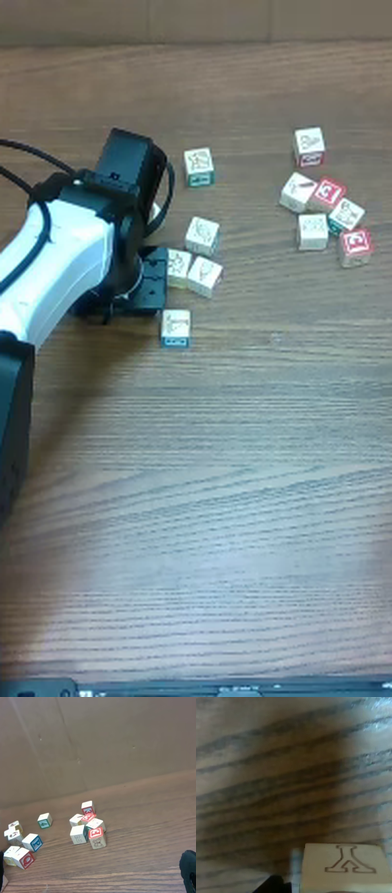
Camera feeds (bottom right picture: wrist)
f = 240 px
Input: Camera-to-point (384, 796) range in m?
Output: ~0.090 m.
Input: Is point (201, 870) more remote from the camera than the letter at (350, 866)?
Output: Yep.
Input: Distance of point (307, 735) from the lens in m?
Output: ~0.088 m.
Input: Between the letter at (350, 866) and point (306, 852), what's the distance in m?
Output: ~0.019 m.
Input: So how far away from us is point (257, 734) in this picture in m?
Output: ~0.091 m.
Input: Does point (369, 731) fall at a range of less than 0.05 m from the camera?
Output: Nope.
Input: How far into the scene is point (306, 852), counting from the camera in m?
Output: ~0.092 m.
